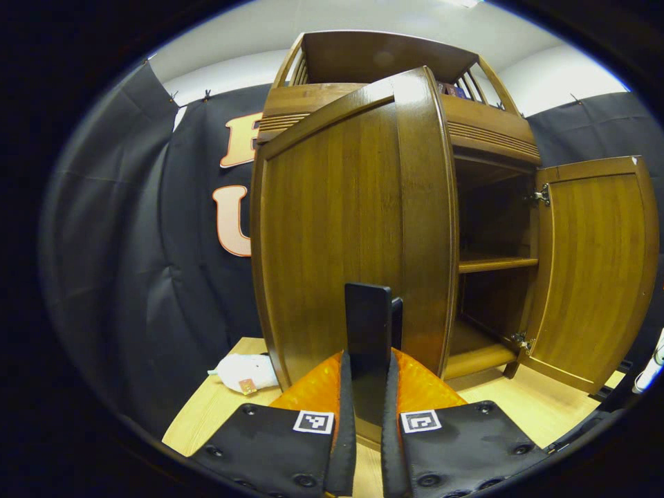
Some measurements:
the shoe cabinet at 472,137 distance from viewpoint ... 30 cm
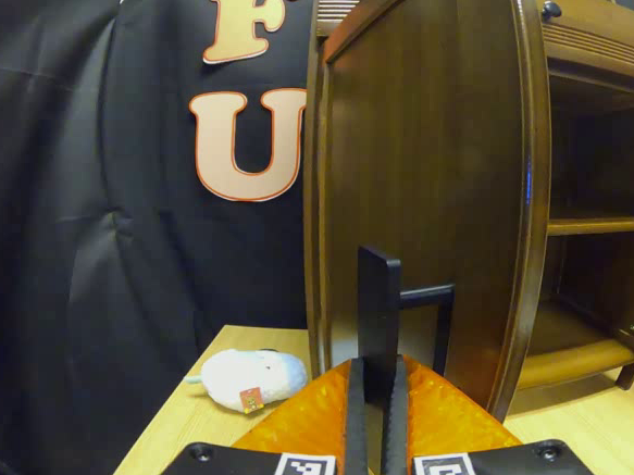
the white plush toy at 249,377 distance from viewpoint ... 53 cm
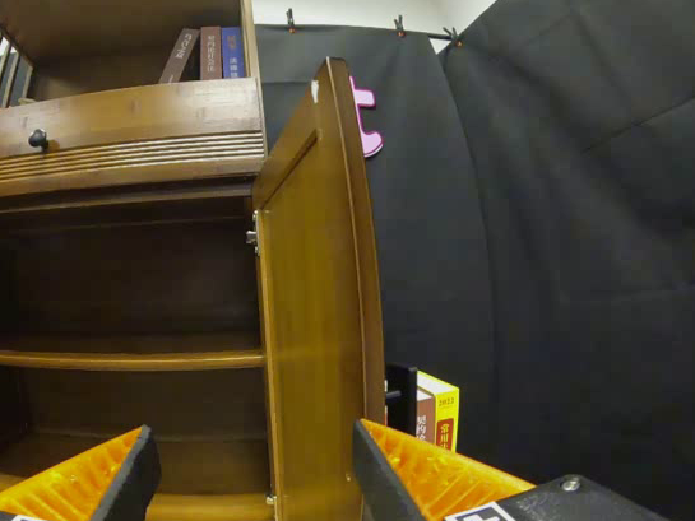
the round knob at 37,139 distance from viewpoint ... 37 cm
